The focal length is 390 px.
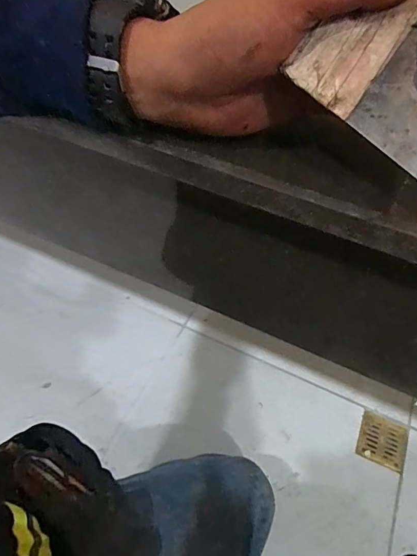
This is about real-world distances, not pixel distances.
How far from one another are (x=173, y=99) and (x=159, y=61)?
0.02 m

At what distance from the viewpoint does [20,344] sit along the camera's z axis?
1.05 metres

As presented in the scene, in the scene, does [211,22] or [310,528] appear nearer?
[211,22]

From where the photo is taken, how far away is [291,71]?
17.3 centimetres

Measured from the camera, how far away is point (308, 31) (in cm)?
16.7

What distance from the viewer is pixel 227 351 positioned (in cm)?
101.8

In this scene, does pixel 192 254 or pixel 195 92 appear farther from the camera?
pixel 192 254

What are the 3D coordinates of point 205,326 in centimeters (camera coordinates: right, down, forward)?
(0.2, 12.1, 106.5)

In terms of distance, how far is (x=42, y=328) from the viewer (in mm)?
1071

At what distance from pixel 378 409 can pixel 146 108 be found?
94.9 centimetres

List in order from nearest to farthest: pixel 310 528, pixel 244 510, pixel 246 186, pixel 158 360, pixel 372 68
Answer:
pixel 372 68, pixel 246 186, pixel 244 510, pixel 310 528, pixel 158 360

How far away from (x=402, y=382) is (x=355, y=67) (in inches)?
10.46

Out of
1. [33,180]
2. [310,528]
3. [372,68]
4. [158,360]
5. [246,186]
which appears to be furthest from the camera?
[158,360]

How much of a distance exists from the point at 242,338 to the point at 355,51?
35.32 inches

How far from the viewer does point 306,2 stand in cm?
15.2

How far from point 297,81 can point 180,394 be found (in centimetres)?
88.7

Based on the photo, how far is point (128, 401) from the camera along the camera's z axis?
3.206 feet

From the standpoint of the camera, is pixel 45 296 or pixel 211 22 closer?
pixel 211 22

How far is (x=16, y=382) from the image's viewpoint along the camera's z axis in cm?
100.0

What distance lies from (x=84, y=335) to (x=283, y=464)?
22.59 inches

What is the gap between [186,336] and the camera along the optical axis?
105.5cm

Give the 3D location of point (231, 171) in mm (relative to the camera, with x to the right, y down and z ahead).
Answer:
(14, -61, 216)

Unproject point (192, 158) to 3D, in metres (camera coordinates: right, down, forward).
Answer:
(-0.008, -0.071, 0.225)
